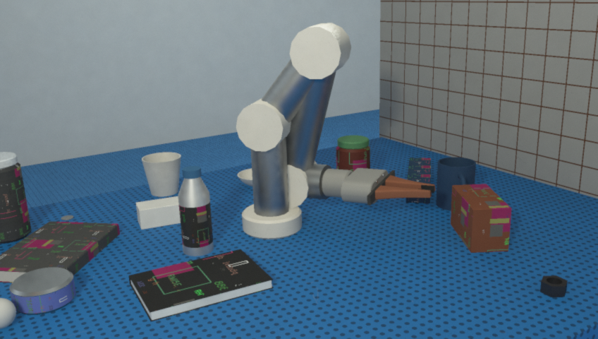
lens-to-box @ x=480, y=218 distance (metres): 0.97
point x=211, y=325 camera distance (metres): 0.80
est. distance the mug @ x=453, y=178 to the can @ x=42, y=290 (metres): 0.73
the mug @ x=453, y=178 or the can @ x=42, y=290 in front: can
